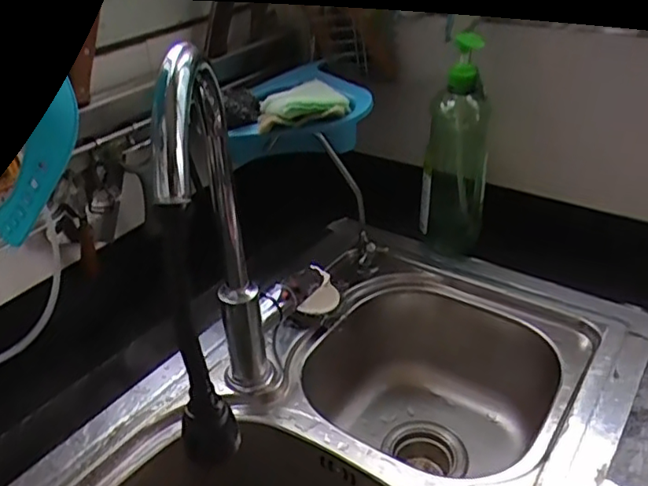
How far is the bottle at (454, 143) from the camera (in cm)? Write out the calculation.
Opposite edges: (467, 30), (446, 254)
Physical size ≈ 31.1 cm
Size in pixels = √((467 − 446)² + (254 − 30)²) = 225 px
Focal length ≈ 610 px
Distance from the camera = focal length × physical size ÷ size in pixels = 610 × 31.1 ÷ 225 = 84.3 cm
